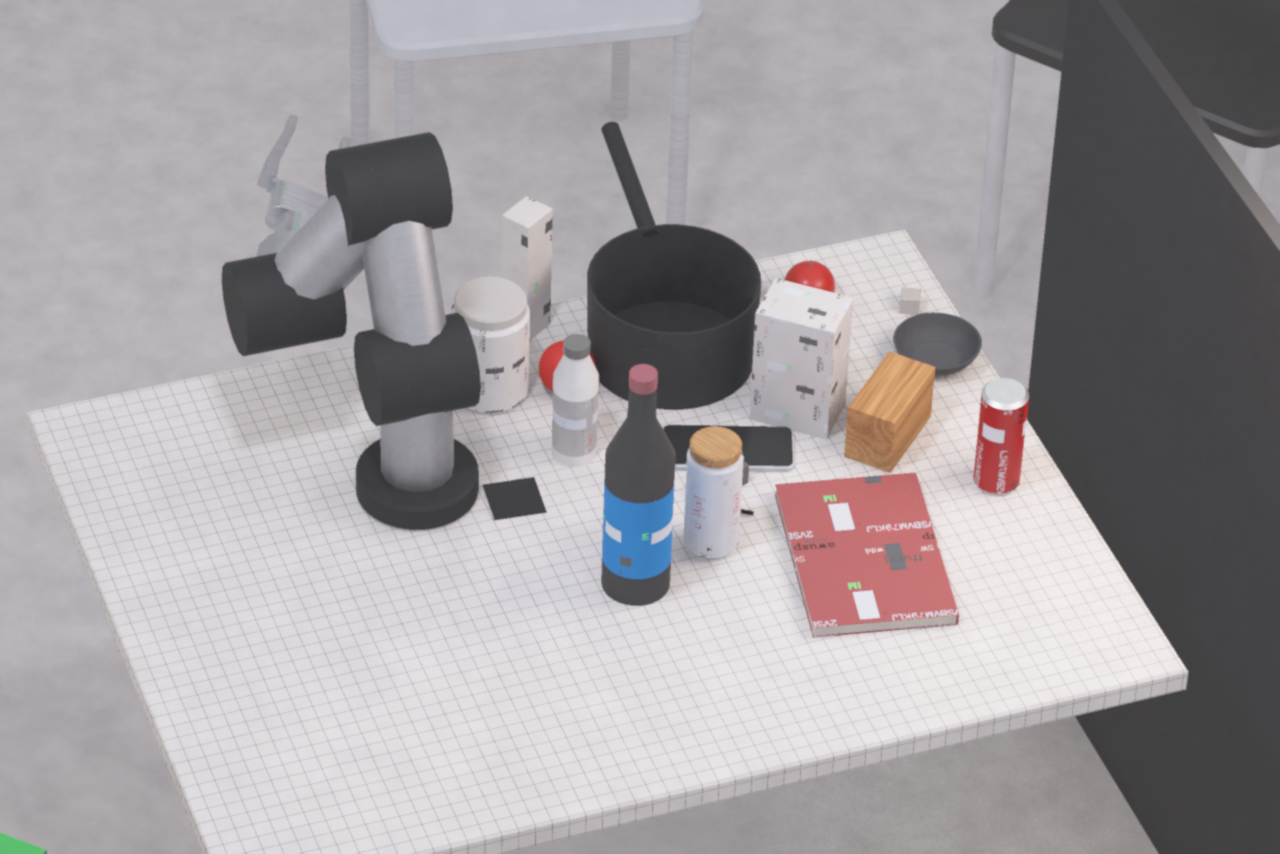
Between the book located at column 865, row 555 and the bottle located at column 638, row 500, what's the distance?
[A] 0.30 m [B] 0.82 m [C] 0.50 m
A
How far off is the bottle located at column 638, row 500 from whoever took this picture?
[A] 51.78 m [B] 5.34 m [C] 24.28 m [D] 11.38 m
B
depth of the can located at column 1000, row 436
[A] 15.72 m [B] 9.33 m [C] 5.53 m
C
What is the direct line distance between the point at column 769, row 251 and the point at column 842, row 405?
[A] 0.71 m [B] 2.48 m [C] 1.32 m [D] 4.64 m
C
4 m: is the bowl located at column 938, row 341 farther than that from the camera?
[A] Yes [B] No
A
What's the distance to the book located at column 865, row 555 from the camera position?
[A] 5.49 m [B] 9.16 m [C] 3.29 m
A
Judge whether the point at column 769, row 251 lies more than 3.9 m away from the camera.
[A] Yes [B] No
A
